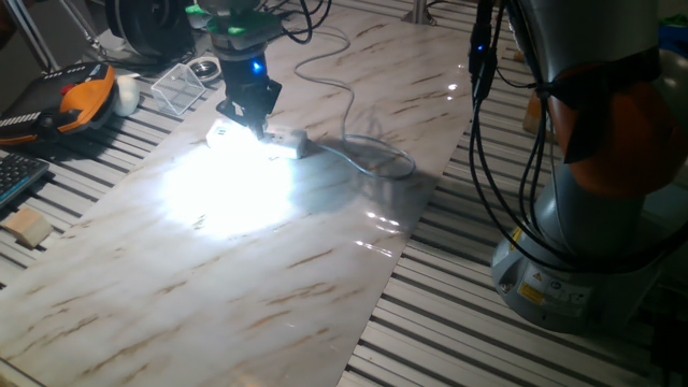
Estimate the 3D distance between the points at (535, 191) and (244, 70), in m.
0.482
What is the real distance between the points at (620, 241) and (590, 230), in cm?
4.0
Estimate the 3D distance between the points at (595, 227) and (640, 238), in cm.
6.5
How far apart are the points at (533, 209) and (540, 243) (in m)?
0.049
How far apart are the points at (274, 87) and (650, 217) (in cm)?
61.9
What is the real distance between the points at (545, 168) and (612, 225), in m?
0.119
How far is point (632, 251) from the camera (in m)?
0.661
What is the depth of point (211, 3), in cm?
70.6
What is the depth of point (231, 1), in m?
0.704
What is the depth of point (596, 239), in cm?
65.0
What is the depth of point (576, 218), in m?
0.661
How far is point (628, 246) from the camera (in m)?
0.654
